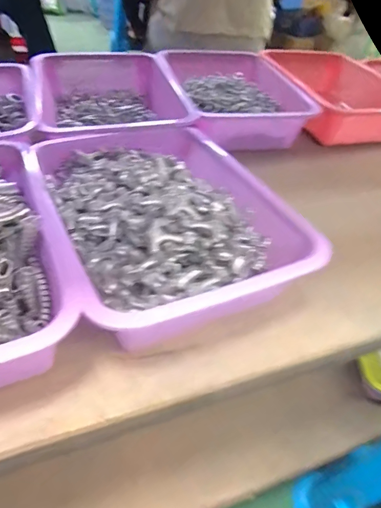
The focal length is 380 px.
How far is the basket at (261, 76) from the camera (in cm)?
69.5
